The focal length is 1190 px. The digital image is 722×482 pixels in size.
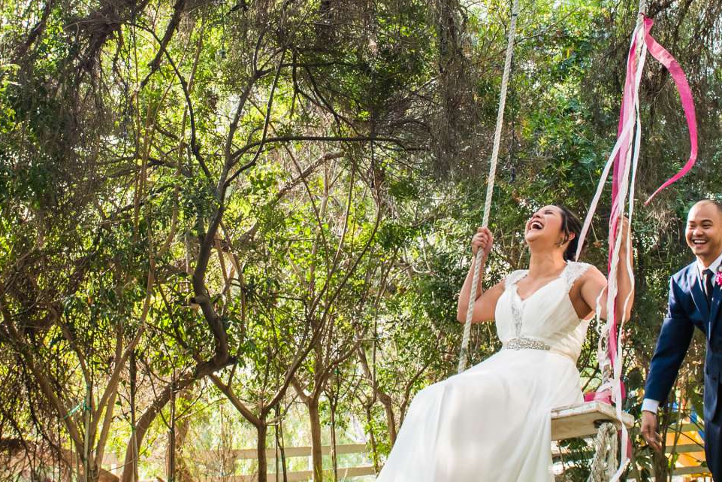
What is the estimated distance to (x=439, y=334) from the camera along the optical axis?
12.7m

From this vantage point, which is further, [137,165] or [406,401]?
[406,401]

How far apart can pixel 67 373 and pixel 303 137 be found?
9.22 feet

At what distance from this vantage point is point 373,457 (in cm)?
1366

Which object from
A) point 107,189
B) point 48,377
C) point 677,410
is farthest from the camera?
point 677,410

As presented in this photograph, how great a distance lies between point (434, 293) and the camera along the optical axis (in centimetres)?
1221

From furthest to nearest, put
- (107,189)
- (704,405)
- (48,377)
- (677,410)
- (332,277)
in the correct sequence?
(677,410) → (332,277) → (48,377) → (107,189) → (704,405)

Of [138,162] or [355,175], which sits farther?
[355,175]

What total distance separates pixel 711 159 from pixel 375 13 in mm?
3180

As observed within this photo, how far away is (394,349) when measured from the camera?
13256mm

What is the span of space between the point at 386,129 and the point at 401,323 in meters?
4.46

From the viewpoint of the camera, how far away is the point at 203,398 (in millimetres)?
12028

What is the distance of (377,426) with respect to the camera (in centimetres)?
1461

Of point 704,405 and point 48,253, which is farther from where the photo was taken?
point 48,253

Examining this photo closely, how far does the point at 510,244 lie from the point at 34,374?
4.87 meters

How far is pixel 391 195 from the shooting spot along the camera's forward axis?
34.9 feet

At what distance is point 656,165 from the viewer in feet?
25.9

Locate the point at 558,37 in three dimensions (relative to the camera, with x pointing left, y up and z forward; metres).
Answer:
(-1.97, 2.02, 11.76)

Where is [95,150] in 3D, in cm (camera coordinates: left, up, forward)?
(148, 50, 658)

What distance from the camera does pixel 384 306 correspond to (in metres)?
12.2

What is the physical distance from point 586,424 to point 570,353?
46 cm

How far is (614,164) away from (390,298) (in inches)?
248

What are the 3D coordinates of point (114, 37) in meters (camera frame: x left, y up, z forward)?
(1.38, 1.14, 6.59)
